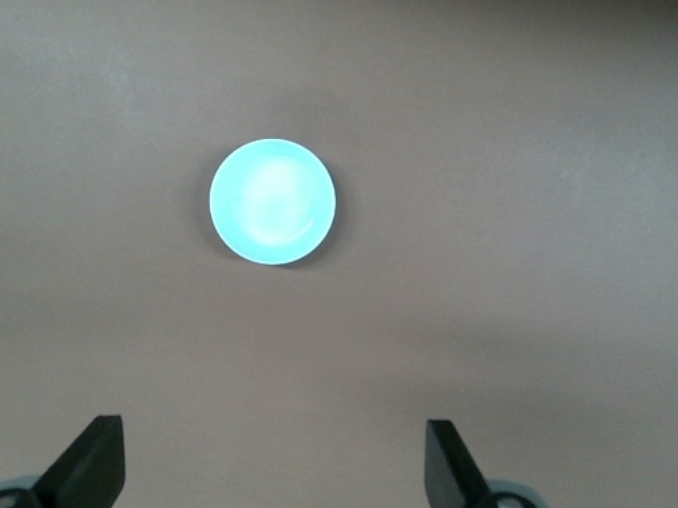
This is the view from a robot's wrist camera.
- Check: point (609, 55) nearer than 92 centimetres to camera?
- Yes
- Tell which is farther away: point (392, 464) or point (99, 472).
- Point (392, 464)
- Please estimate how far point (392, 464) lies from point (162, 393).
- 26.1 centimetres
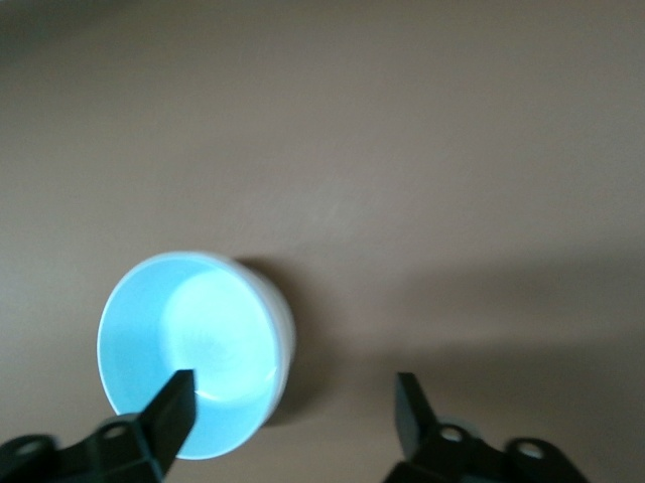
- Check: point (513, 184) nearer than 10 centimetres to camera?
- No
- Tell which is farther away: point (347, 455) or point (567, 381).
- Point (347, 455)
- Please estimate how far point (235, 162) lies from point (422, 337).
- 17.7 centimetres
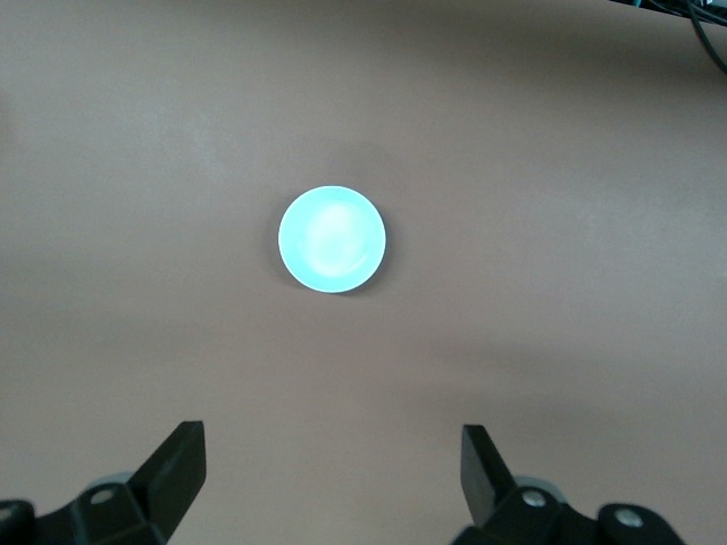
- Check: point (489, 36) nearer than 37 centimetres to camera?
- No
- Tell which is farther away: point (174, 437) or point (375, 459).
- Point (375, 459)
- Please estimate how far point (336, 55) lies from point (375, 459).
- 50.0 centimetres
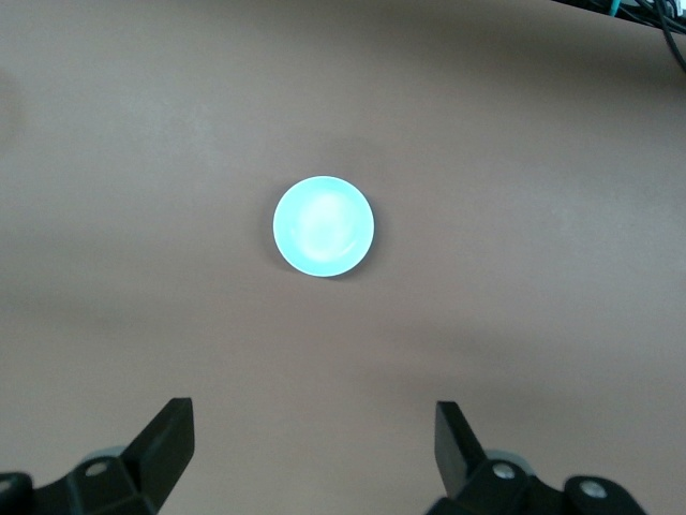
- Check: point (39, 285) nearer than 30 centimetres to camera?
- No
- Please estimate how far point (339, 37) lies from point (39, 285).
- 50.8 centimetres
